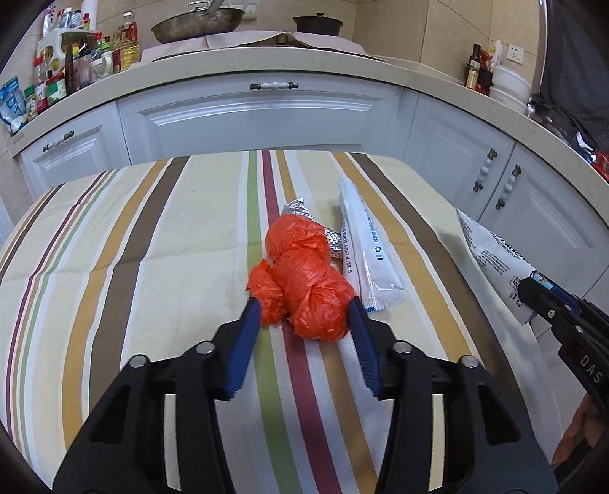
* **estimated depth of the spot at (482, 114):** 35.8cm
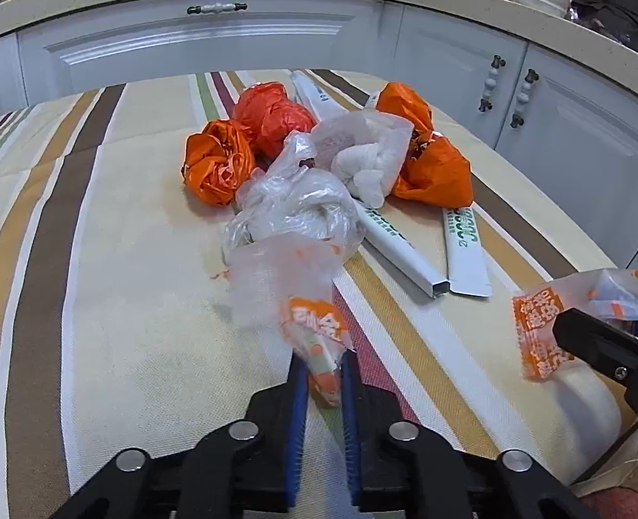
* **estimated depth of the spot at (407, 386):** 13.1cm
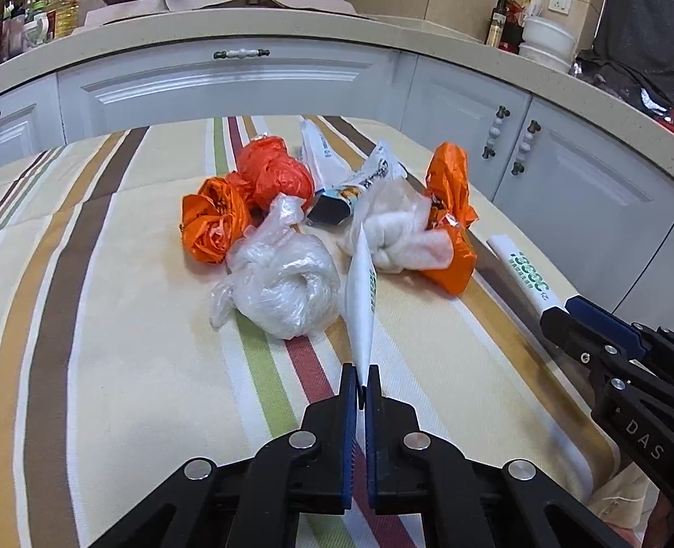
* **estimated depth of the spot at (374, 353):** 15.7cm
